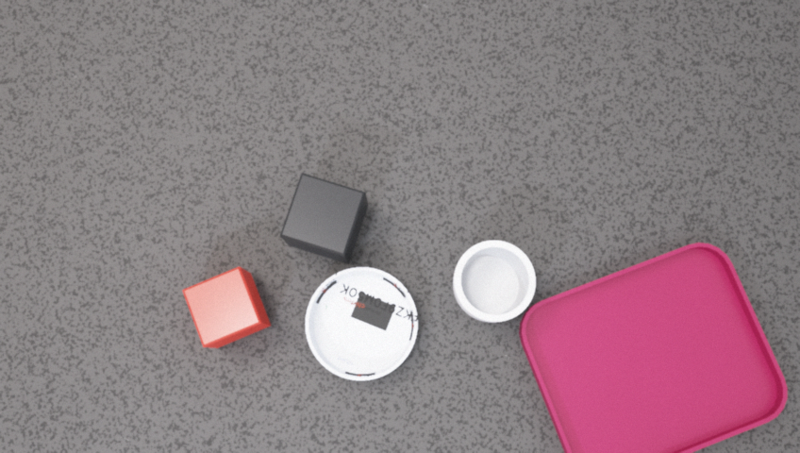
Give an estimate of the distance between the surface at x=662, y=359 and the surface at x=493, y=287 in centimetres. 12.5 cm
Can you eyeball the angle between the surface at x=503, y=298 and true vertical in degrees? 90 deg
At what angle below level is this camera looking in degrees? 80 deg
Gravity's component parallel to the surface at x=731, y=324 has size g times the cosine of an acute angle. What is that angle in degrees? 90 deg
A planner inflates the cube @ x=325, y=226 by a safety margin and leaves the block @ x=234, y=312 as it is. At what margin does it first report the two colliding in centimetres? 3.3 cm
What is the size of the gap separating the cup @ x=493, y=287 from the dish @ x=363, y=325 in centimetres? 2.8 cm
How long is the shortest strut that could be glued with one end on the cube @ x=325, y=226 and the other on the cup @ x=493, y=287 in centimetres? 7.1 cm
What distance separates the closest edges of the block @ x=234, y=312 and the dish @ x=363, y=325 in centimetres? 2.6 cm
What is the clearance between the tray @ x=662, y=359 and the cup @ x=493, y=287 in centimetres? 0.6 cm
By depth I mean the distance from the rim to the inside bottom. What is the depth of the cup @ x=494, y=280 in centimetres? 3.2 cm
